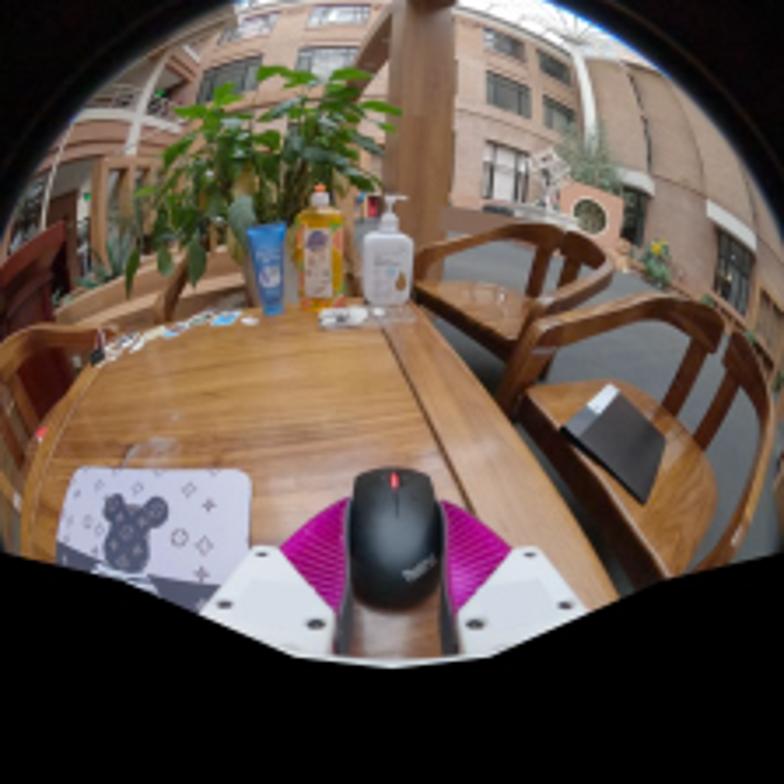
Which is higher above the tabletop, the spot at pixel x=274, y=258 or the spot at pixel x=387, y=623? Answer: the spot at pixel x=274, y=258
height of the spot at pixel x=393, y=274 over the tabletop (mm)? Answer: 64 millimeters
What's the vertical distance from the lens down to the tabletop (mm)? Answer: 201 millimeters
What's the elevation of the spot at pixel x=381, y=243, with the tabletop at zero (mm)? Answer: 120 millimeters
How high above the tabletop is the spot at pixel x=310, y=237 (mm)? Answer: 136 millimeters
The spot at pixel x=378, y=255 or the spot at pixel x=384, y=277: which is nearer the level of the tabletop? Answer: the spot at pixel x=384, y=277
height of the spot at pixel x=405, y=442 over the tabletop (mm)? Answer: 0 millimeters
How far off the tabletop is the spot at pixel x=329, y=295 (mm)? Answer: 30 millimeters
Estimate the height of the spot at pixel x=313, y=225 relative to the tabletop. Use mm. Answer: 156 millimeters
